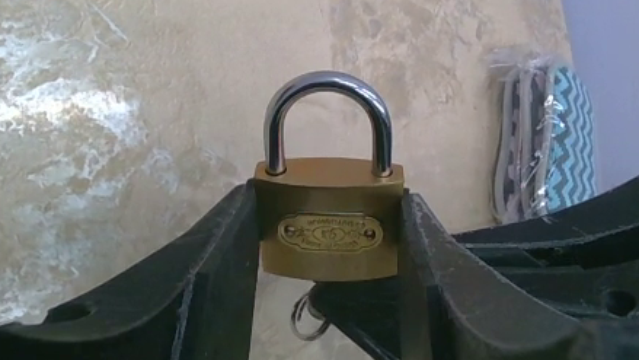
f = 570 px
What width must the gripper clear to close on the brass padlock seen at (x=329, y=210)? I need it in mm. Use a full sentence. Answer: Width-wise, the brass padlock seen at (x=329, y=210) comes in at 37 mm.
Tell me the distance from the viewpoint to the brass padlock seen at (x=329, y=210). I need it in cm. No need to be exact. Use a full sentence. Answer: Along the camera's viewing axis, the brass padlock seen at (x=329, y=210) is 14 cm out.
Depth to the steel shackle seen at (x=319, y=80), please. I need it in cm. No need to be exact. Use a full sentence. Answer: From where the picture was taken, the steel shackle seen at (x=319, y=80) is about 13 cm away.
